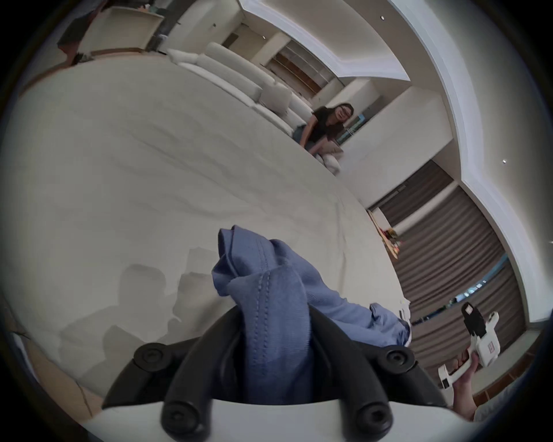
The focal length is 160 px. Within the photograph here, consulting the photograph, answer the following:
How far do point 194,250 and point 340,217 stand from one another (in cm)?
53.9

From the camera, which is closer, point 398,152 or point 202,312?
point 202,312

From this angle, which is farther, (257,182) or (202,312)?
(257,182)

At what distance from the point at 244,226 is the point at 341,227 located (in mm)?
402

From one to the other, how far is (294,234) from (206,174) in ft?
0.672

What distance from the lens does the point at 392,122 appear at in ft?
4.873

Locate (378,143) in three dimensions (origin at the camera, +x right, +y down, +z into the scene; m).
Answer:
(1.241, -0.952, 1.594)

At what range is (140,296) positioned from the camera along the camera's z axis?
0.365ft

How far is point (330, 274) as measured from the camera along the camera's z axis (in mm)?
337

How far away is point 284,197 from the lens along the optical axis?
39.4 centimetres

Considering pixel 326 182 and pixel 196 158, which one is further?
pixel 326 182

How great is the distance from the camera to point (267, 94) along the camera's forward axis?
5.610ft

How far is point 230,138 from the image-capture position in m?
0.396

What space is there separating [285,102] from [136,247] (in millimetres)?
2350

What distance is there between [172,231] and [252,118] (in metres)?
0.714

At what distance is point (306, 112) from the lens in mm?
2001

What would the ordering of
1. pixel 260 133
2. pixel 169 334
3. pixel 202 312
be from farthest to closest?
pixel 260 133, pixel 202 312, pixel 169 334

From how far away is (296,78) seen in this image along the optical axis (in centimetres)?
390.1

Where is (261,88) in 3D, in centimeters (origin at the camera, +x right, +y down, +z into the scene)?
(-20.5, -181.3, 173.5)

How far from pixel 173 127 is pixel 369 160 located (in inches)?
83.39

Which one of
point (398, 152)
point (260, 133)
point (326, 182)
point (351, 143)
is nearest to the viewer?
point (260, 133)

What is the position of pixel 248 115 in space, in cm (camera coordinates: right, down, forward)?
(-13.6, -52.1, 68.4)

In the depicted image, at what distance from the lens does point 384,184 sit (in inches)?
78.91
